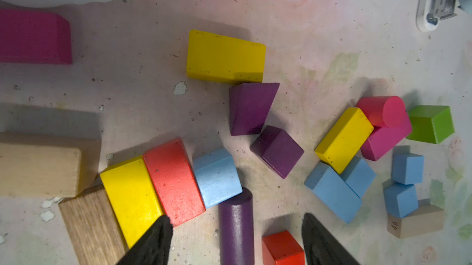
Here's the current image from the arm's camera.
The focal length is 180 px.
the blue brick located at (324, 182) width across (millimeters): 29
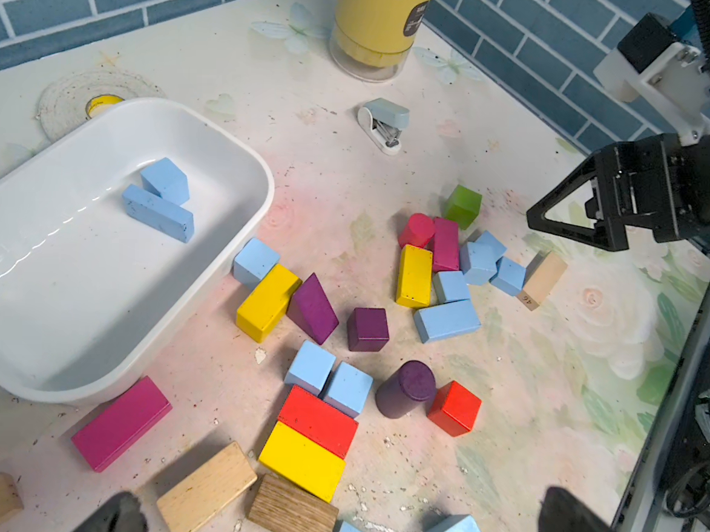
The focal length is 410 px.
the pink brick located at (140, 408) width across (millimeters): 30
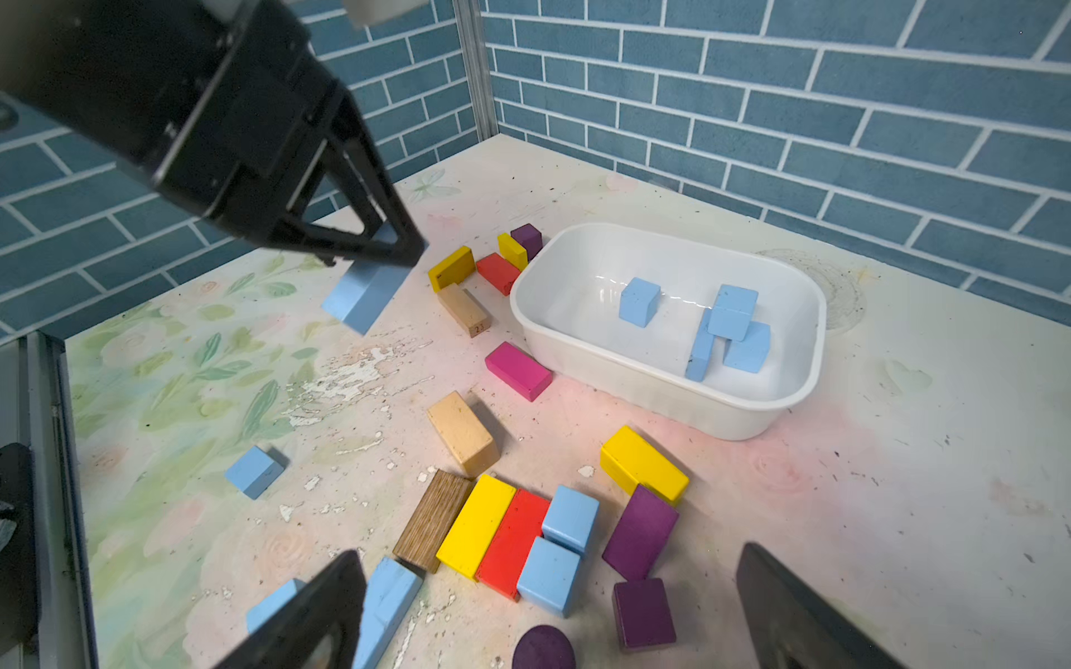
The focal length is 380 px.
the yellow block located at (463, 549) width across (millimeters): 29
